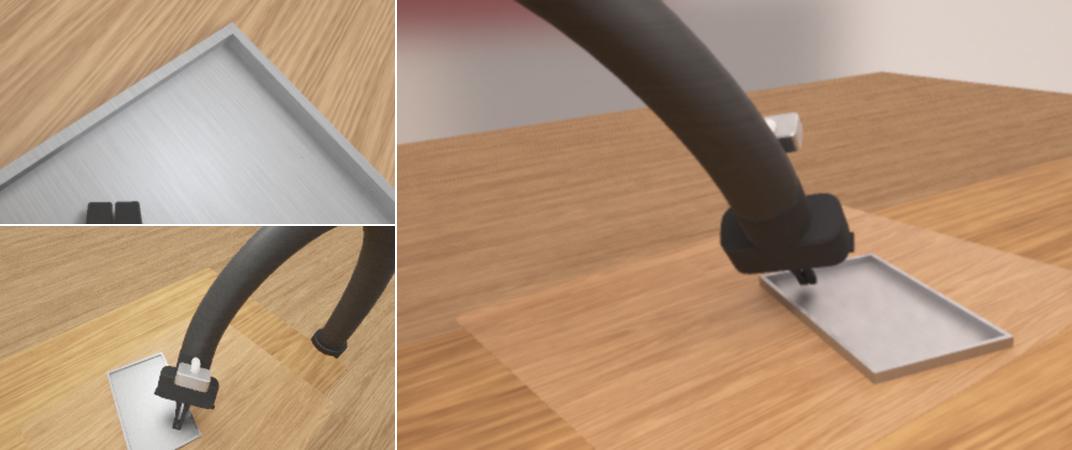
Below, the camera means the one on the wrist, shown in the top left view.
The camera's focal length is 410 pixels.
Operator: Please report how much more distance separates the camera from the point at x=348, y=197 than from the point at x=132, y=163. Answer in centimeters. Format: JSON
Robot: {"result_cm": 2.9}
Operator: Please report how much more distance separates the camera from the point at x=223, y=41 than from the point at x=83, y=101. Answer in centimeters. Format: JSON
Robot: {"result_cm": 3.0}
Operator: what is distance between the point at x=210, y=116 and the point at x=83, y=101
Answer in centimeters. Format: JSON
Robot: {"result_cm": 5.9}
